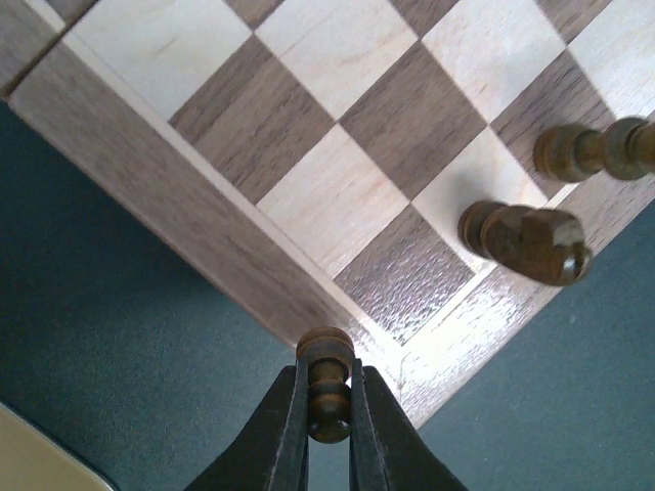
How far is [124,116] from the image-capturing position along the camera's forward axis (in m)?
0.097

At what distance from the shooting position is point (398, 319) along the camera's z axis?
118 mm

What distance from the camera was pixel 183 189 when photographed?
102 millimetres

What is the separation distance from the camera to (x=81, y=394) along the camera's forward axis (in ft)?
0.436

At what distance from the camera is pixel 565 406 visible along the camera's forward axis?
16.1cm

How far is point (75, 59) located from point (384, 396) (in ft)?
0.334

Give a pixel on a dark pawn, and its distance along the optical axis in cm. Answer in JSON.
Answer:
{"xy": [328, 353], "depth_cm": 9.7}

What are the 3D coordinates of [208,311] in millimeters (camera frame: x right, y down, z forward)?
(-40, 21, 134)

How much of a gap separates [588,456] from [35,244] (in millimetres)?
223

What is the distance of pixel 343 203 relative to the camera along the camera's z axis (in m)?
0.109

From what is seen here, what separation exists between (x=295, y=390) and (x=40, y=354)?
0.102 meters

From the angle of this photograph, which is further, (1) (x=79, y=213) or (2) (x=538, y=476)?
(2) (x=538, y=476)

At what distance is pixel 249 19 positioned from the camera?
0.097 metres

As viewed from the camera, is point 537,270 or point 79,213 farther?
point 79,213

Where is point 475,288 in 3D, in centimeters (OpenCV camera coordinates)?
(4.4, 1.2, 11.9)

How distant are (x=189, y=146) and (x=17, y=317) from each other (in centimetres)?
8.3

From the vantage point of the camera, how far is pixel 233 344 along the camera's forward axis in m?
0.137
